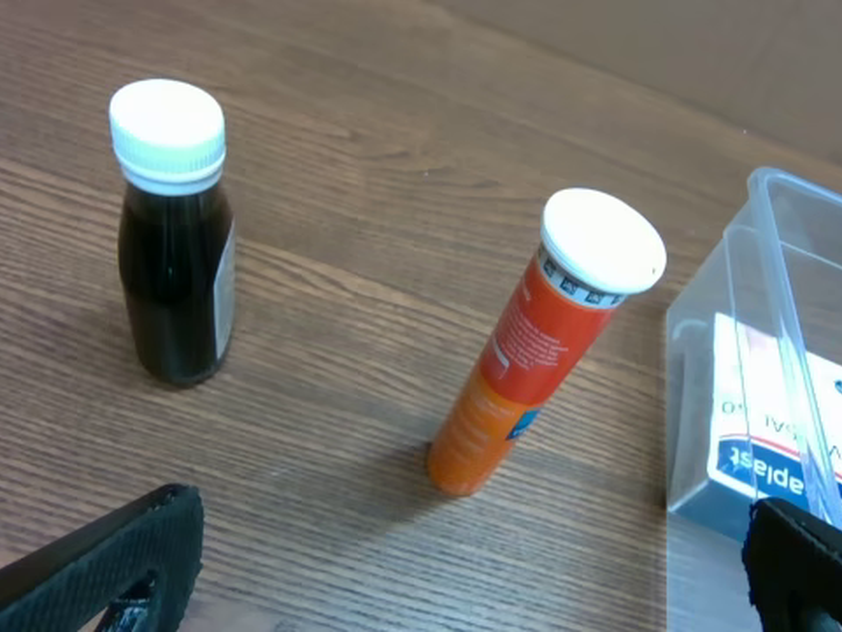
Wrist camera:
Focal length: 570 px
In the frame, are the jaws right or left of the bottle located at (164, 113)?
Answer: right
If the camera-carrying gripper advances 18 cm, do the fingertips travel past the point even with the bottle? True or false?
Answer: True.
